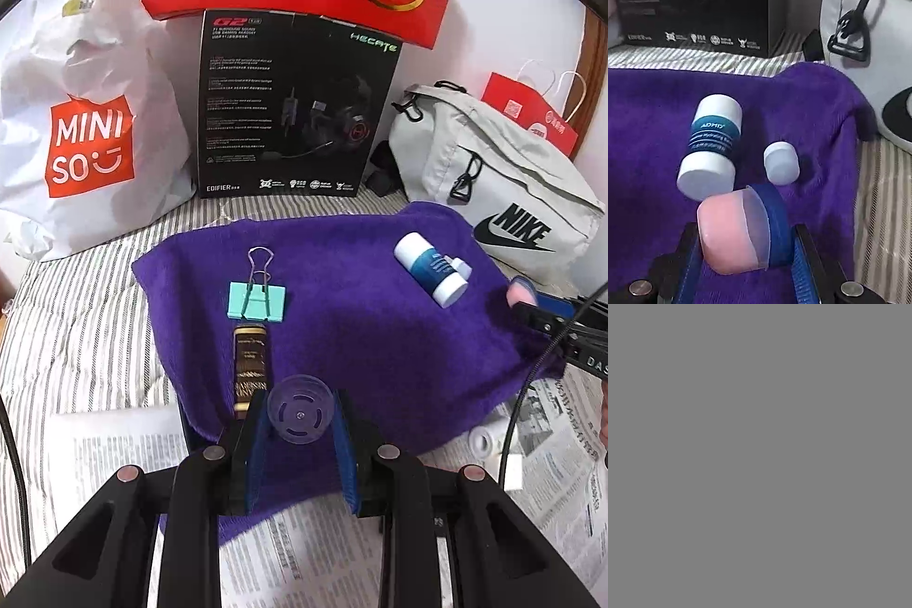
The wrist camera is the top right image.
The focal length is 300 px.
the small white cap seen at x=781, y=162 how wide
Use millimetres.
about 23 millimetres
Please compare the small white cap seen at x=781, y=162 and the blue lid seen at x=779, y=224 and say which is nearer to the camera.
the blue lid
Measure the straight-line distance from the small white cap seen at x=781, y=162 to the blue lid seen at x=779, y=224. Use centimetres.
about 8.6 centimetres
